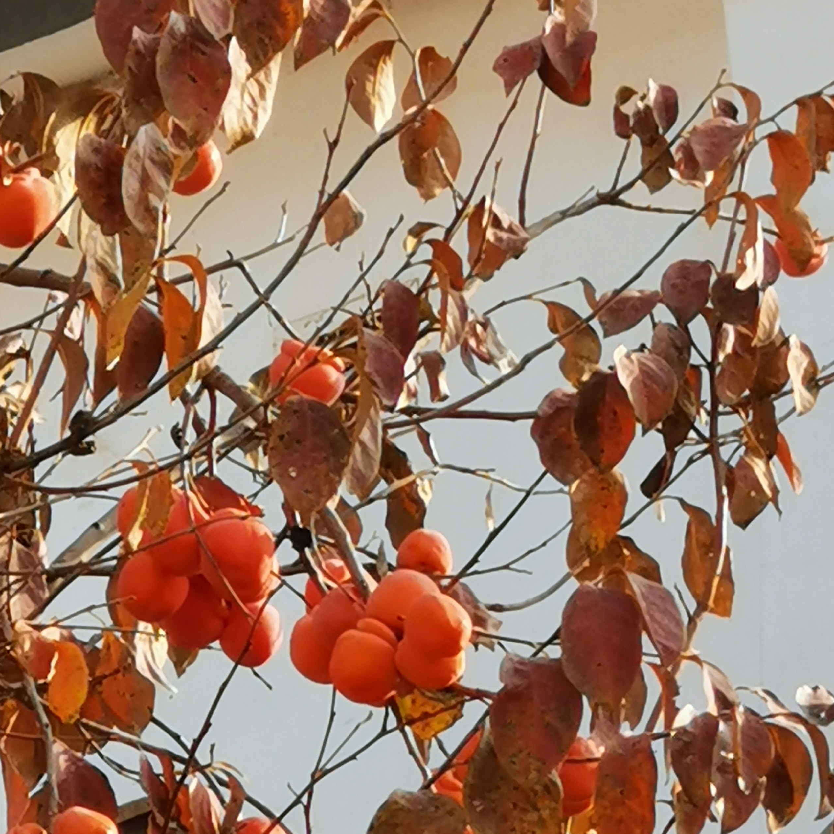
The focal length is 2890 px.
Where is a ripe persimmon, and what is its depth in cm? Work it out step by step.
Position in the image: (237, 557)
Opposite edges: (222, 512), (254, 601)
Size in pixels = sqrt((254 - 222)^2 + (601 - 512)^2) = 95 px
Real size: about 5.9 cm
Distance = focal length * real size / size in pixels = 2890 * 5.9 / 95 = 179.5 cm
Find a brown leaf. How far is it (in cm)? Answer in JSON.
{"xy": [512, 824], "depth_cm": 162.2}
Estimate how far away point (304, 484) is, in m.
1.72
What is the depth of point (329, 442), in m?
1.73
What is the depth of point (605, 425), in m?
1.86
